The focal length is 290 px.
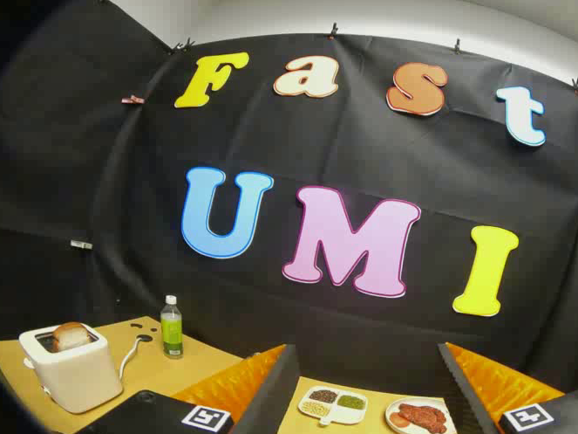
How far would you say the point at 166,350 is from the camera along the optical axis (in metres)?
0.696

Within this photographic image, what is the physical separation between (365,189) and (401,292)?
349mm

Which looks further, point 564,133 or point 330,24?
point 330,24

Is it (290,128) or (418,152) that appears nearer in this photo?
(418,152)

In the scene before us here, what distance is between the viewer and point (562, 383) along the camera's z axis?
1.450ft

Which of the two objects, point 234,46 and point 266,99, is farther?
point 234,46

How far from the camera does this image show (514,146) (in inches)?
25.70

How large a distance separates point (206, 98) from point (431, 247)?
103.3 centimetres

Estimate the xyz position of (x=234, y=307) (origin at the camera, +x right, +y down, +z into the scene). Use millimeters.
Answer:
(-186, 320, 863)

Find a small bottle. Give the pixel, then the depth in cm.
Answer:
(171, 327), 70.5 cm

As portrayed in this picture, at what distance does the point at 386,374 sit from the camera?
27.24 inches

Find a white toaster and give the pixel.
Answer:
[73,375]

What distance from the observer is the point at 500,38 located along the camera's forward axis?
2.277 feet

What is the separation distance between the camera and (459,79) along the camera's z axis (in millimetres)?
733

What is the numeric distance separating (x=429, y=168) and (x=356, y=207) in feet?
0.819

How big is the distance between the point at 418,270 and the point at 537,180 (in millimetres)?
507

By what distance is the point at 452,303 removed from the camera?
2.191 ft

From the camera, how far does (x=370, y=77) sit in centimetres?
82.8

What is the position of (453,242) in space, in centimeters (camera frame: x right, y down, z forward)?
(44.9, 7.8, 68.9)
